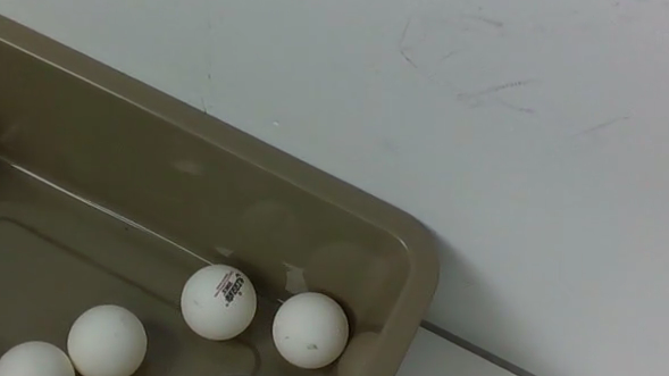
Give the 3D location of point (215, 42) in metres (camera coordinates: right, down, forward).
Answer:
(-0.054, -0.066, 0.470)

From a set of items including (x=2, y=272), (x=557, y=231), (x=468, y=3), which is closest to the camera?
(x=468, y=3)

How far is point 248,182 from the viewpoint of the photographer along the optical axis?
0.511 m

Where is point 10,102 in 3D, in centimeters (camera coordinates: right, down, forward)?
(-17.7, -4.7, 55.8)

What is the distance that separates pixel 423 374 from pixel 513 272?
0.311ft

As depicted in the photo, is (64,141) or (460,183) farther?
(64,141)

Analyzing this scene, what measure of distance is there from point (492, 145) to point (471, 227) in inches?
2.50

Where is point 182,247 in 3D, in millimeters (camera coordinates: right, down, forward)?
(-86, 34, 580)

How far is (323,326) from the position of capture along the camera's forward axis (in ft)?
1.702

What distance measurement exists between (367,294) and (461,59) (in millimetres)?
165

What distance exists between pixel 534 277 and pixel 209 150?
168 mm

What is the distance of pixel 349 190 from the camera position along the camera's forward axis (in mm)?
499

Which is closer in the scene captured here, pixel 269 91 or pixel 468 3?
pixel 468 3

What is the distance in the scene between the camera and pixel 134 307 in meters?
0.556

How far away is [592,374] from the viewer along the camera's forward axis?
1.749 ft

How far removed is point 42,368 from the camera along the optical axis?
486 millimetres

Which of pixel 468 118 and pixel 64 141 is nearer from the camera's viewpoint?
pixel 468 118

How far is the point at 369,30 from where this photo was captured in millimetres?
415

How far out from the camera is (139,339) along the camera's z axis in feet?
1.673

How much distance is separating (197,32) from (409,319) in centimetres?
16.3

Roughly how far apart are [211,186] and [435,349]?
154 mm

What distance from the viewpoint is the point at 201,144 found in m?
0.507

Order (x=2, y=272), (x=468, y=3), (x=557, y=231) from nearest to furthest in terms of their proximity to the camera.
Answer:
1. (x=468, y=3)
2. (x=557, y=231)
3. (x=2, y=272)
